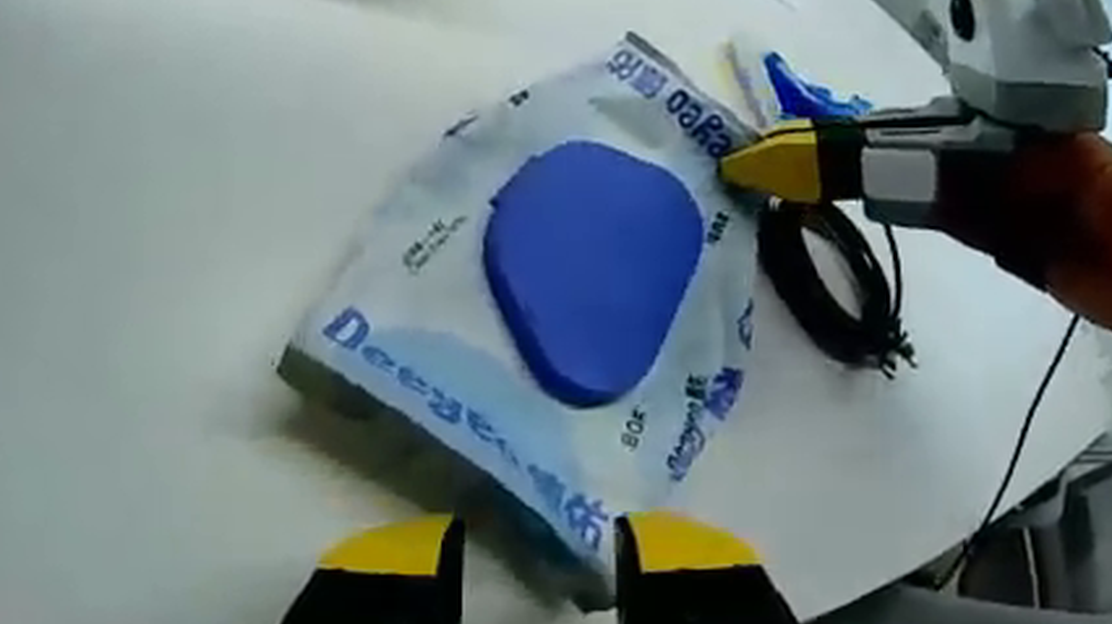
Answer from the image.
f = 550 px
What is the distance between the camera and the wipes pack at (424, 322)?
Around 145 mm.

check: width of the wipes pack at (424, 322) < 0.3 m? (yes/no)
Yes.

